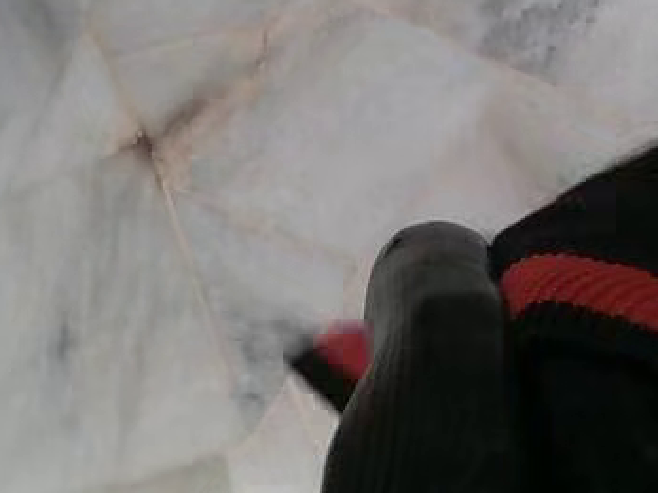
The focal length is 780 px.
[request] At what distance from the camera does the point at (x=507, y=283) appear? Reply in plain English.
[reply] About 0.070 metres.
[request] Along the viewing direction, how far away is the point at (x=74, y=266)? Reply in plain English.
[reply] Roughly 0.836 metres.
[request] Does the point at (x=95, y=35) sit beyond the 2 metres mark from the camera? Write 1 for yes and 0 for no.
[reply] 0
